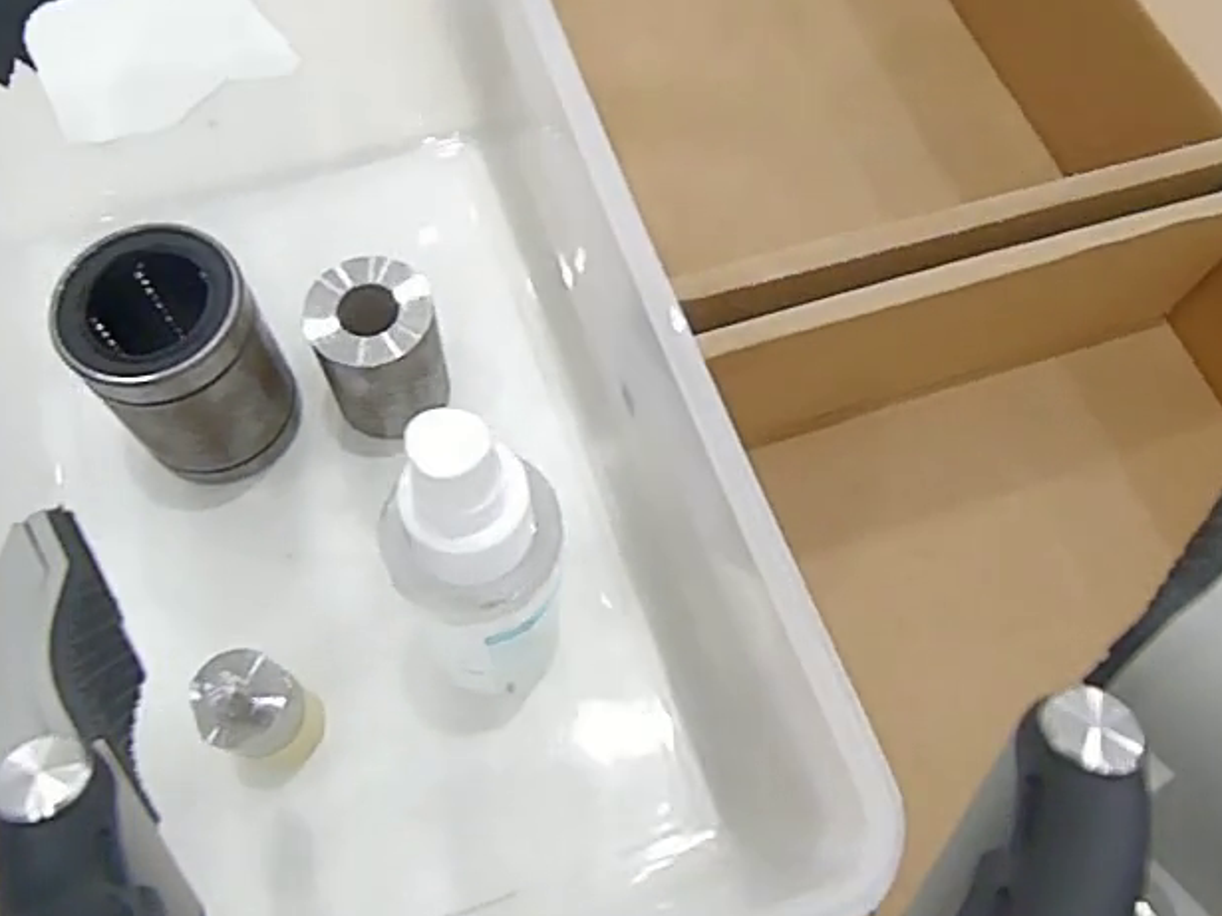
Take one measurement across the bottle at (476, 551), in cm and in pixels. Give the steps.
Actual size: about 3.8 cm
Edges: (382, 551), (561, 551)
Apparent size = 561 - 382 = 179 px
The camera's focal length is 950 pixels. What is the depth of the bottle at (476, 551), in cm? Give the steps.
Distance = focal length * actual size / apparent size = 950 * 3.8 / 179 = 20.2 cm
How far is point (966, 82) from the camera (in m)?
0.383
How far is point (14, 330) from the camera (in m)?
0.324
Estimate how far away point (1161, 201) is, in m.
0.294
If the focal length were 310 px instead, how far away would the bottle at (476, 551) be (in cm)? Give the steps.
Distance = focal length * actual size / apparent size = 310 * 3.8 / 179 = 6.6 cm
